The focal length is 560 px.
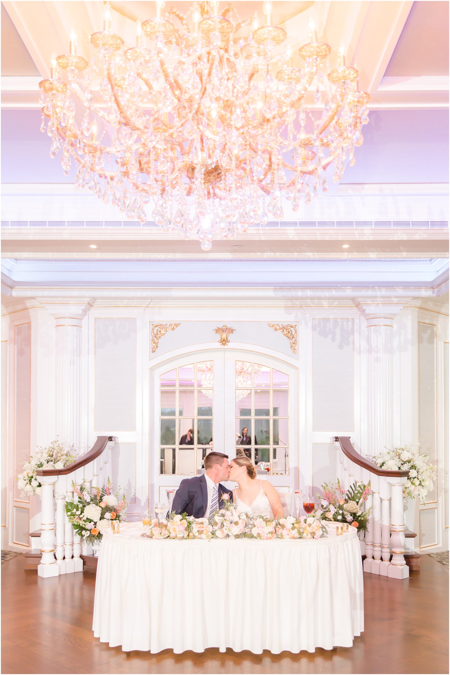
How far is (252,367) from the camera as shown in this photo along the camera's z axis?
702 cm

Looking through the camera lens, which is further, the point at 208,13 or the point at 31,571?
the point at 31,571

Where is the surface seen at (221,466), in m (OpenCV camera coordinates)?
(-0.03, 1.09, 4.74)

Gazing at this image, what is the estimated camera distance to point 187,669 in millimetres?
3535

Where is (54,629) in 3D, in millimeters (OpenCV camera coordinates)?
(-1288, 2210, 4230)

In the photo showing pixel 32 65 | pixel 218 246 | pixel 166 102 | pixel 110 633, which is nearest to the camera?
pixel 166 102

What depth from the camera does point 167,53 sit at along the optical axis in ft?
7.54

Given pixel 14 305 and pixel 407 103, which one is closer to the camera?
pixel 407 103

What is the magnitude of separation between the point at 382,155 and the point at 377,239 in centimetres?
81

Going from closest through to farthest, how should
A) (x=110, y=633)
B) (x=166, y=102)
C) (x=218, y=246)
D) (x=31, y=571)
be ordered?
1. (x=166, y=102)
2. (x=110, y=633)
3. (x=218, y=246)
4. (x=31, y=571)

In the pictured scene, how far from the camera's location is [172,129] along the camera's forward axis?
2.58 metres

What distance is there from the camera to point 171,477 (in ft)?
22.5

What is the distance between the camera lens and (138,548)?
12.4 ft

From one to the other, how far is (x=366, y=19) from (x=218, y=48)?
71cm

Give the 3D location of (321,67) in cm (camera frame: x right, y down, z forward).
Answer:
(43, -120, 249)

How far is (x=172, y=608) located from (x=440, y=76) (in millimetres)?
3597

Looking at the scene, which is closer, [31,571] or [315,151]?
[315,151]

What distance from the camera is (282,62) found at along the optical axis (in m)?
2.39

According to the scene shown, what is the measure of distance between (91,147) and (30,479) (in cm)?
422

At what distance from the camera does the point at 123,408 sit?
22.5 feet

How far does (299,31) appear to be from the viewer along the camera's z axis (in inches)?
108

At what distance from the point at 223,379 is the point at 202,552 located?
11.1ft

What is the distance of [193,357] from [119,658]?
12.6 feet
